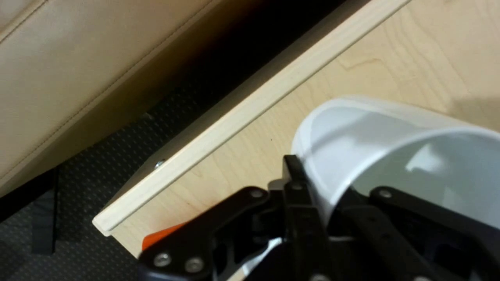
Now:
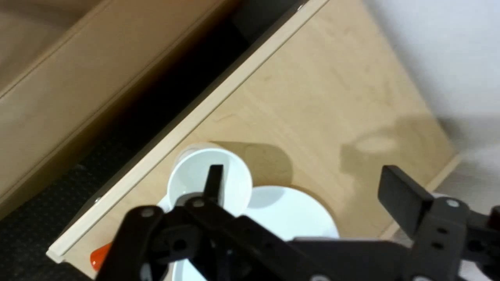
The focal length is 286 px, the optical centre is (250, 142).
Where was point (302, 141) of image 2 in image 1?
[482, 117]
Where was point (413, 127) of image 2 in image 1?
out of view
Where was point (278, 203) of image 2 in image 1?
hidden
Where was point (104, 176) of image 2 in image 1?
[170, 129]
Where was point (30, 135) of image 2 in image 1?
[81, 62]
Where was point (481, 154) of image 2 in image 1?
out of view
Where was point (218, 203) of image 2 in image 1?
on the gripper
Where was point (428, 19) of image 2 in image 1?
out of view
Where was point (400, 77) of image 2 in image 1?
out of view
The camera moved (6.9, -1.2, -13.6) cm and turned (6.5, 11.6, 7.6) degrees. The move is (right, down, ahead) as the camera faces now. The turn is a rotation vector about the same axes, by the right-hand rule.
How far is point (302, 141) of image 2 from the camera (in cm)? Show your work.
Match in image 1: (482, 117)
Lens distortion: small
Without the rotation = (482, 117) rotated by (-6.5, -11.6, -7.6) degrees = (395, 128)
Disparity in x = 395 - 302 = 93 px
Pixels from centre = 395 - 250 = 145 px
Depth = (focal length * move right - pixels from centre * move ahead) / disparity = (286 * 6.9 - 145 * (-13.6)) / 93 = (1973.4 - (-1972)) / 93 = 3945.4 / 93 = 42.4 cm
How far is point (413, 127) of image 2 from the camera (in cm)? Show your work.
Match in image 1: out of view, so can't triangulate
Estimated depth ≈ 48.4 cm
